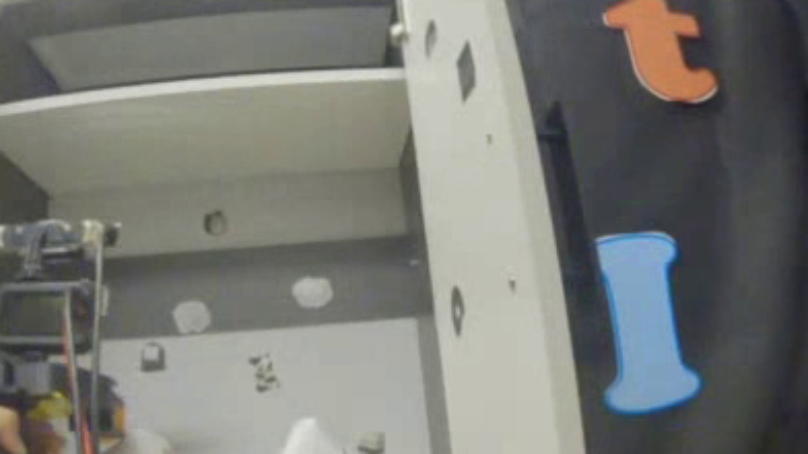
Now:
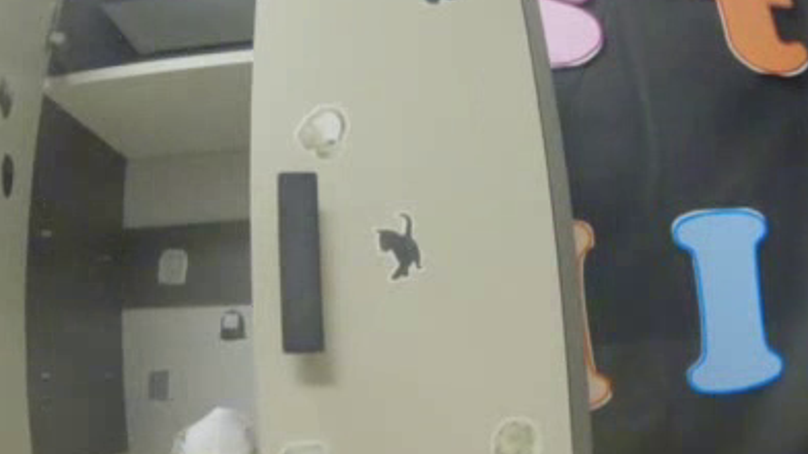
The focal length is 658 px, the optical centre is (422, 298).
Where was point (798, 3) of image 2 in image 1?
[706, 31]
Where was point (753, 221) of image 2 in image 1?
[663, 244]
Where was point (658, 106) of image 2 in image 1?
[578, 129]
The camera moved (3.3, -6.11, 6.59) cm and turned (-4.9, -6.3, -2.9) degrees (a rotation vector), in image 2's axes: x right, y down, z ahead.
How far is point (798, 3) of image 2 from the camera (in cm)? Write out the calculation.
In image 1: (706, 31)
Lens distortion: too large to triangulate
Depth ≈ 92.6 cm
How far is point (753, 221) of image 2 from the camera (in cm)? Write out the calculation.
In image 1: (663, 244)
Lens distortion: too large to triangulate
Depth ≈ 86.5 cm
